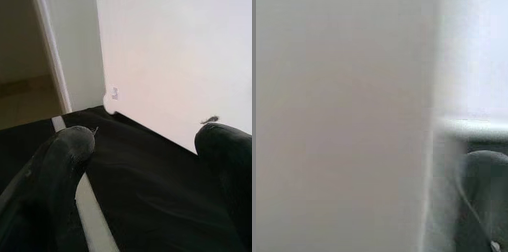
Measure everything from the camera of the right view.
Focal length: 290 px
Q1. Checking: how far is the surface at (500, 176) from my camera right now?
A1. Its depth is about 8.0cm.

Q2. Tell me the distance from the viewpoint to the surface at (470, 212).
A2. The camera is 8.8cm from the surface at (470, 212).

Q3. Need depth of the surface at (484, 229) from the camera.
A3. Around 8.2cm.

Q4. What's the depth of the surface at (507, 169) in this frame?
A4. Roughly 7.8cm.

